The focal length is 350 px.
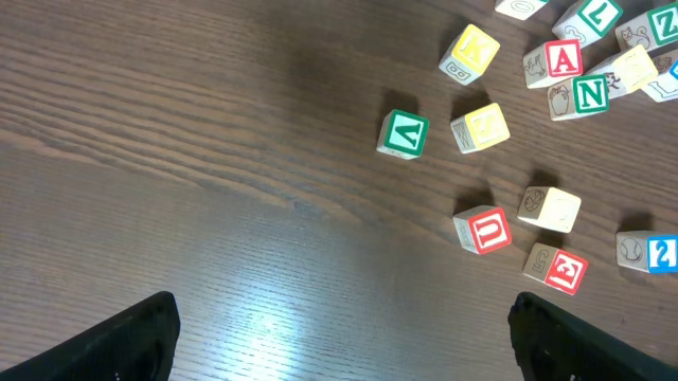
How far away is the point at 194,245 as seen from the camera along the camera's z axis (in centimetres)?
28.2

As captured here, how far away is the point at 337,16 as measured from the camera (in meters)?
0.289

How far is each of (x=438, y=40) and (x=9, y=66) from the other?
349 mm

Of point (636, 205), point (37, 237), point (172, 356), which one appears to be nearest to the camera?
point (172, 356)

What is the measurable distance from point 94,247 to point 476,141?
317 millimetres

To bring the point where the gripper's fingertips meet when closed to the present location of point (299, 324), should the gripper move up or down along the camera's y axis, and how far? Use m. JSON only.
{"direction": "down", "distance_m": 0.078}

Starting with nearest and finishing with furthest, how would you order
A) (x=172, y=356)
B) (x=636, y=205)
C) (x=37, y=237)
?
1. (x=172, y=356)
2. (x=37, y=237)
3. (x=636, y=205)

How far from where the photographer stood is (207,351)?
0.932ft

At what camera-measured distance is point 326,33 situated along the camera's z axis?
0.945ft

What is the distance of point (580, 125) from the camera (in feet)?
1.006

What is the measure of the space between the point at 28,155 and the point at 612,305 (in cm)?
51.7

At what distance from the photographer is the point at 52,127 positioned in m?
0.273

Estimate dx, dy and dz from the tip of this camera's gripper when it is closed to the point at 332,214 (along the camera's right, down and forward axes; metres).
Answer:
(-0.007, -0.015, 0.195)

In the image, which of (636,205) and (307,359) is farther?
(636,205)

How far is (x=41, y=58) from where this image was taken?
0.892 feet

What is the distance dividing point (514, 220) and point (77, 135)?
373 millimetres

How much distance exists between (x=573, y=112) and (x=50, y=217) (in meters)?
0.432

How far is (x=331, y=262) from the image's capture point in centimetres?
29.1

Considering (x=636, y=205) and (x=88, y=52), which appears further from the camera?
(x=636, y=205)

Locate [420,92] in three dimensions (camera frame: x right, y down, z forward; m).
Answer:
(0.067, -0.085, 0.295)

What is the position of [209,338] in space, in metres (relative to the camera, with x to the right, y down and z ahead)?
(-0.110, 0.122, 0.284)

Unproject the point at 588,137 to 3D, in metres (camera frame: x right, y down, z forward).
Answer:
(0.223, -0.049, 0.307)

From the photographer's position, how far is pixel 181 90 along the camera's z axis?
0.280 meters

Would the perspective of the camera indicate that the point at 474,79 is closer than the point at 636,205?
Yes

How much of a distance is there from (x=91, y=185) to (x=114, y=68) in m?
0.097

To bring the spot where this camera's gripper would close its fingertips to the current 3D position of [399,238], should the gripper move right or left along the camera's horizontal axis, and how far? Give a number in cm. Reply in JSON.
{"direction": "right", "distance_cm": 5.1}

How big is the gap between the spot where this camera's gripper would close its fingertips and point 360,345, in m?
0.222
